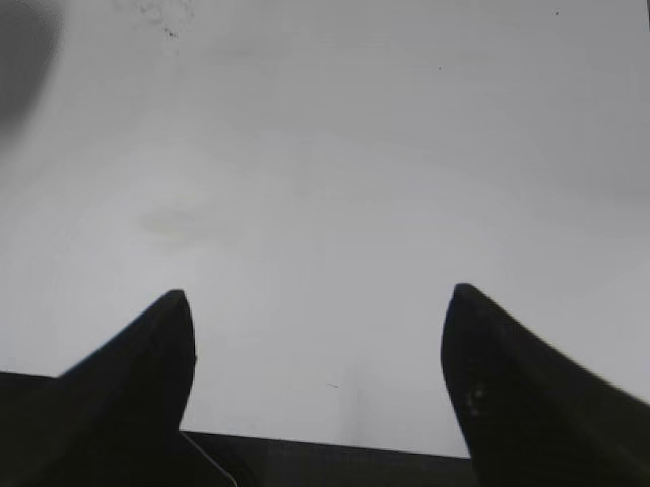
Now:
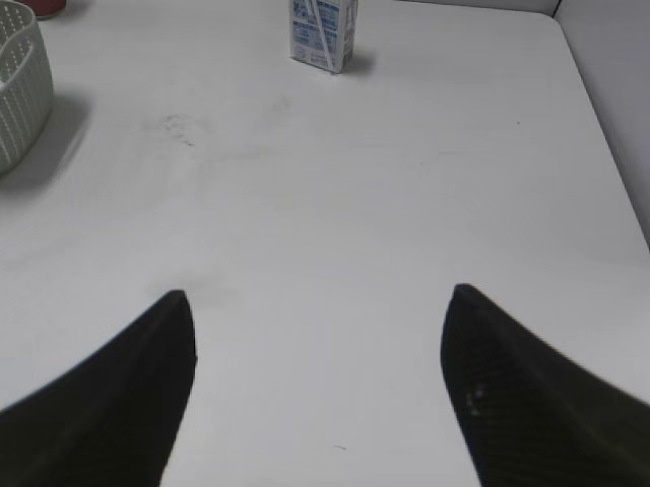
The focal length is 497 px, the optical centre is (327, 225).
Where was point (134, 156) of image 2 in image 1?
[107, 52]
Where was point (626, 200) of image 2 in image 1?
out of view
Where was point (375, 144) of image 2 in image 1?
[384, 43]
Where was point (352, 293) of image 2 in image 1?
[349, 229]
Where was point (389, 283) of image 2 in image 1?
[388, 219]
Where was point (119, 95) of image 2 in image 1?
out of view
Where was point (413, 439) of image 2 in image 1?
[399, 378]
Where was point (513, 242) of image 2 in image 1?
[522, 174]
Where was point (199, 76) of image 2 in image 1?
out of view
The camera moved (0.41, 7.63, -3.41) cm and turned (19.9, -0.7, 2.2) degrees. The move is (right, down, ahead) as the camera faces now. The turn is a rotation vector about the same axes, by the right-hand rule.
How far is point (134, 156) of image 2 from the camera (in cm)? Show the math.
Match in image 1: (107, 52)
Lens distortion: small
Without the rotation = (107, 52) rotated by (-19.9, 0.7, -2.2) degrees = (123, 239)
Disparity in y = 239 − 156 = 83 px
Pixels from centre = 239 − 225 = 14 px
Depth = (focal length × move down − pixels from centre × move ahead) ÷ disparity = (497 × 7.63 − 14 × (-3.41)) ÷ 83 = (3792.11 − (-47.74)) ÷ 83 = 3839.85 ÷ 83 = 46.3 cm
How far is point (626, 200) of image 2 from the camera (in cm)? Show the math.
Match in image 1: out of view, so can't triangulate
Depth ≈ 45.9 cm
